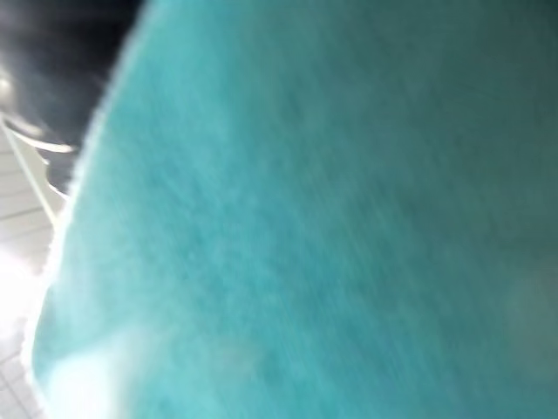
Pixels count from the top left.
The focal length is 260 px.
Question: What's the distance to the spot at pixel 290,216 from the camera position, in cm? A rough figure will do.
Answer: 6cm.

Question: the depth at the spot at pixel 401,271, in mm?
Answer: 64mm.

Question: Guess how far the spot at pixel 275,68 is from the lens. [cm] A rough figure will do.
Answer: 3cm.

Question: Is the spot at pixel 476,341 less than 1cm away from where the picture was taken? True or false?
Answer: False.

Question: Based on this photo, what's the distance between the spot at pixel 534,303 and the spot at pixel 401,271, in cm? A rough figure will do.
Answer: 4cm.

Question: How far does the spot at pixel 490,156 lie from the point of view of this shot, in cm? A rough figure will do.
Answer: 6cm.

